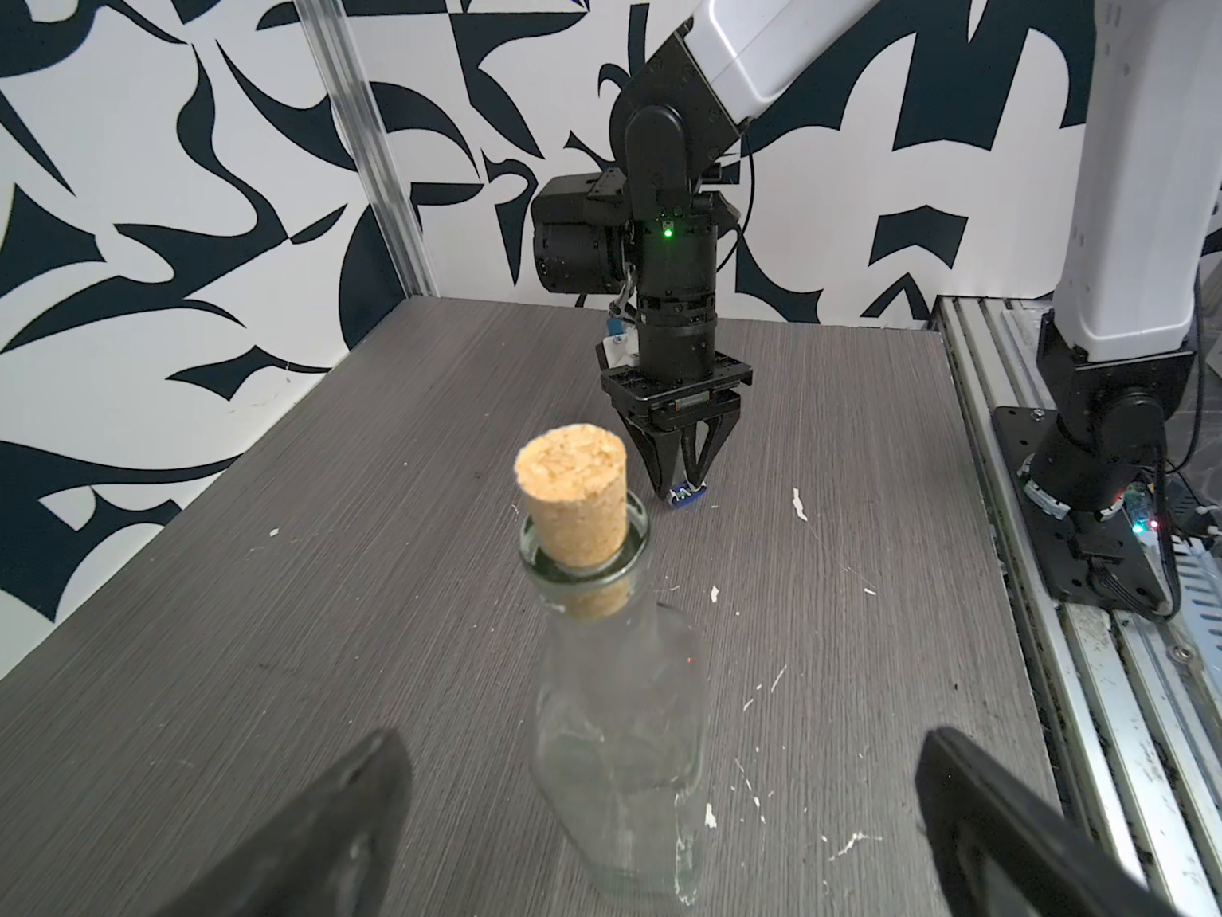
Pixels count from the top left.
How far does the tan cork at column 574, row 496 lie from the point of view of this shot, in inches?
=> about 4.0 inches
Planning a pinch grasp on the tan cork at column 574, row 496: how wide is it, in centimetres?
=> about 2.0 centimetres
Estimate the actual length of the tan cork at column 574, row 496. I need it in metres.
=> about 0.028 metres
